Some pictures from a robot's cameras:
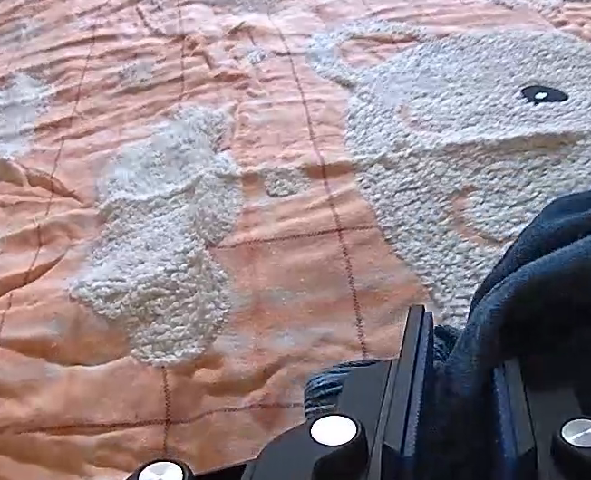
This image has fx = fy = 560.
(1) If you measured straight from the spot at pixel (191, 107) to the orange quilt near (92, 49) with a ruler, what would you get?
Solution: about 14.8 cm
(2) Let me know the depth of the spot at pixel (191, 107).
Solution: about 33.8 cm
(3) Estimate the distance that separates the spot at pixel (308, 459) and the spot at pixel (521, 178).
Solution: about 22.9 cm
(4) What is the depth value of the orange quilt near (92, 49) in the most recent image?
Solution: about 41.7 cm
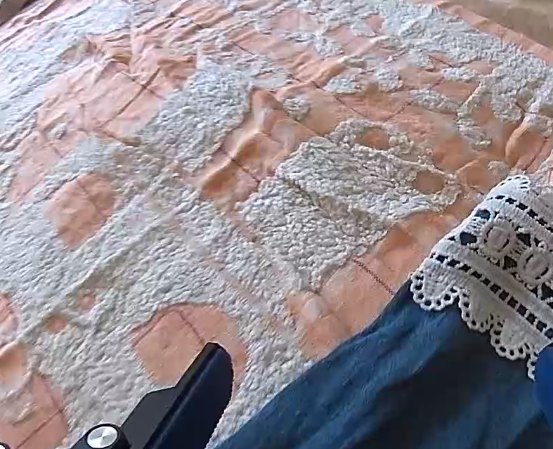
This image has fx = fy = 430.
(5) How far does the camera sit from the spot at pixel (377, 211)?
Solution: about 19.8 cm
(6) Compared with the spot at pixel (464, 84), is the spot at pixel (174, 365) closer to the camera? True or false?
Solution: true
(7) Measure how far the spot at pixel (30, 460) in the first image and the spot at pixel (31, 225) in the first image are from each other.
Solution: about 13.3 cm
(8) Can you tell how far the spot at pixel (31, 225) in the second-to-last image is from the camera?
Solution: about 27.7 cm
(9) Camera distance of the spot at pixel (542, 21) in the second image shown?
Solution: about 27.3 cm
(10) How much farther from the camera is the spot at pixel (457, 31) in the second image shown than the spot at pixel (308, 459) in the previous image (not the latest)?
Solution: 20.0 cm
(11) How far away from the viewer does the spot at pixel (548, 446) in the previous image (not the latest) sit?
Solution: about 7.3 cm
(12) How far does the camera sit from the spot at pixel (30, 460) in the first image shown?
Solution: about 18.4 cm
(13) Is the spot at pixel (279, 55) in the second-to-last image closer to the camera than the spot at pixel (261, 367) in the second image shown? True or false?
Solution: false
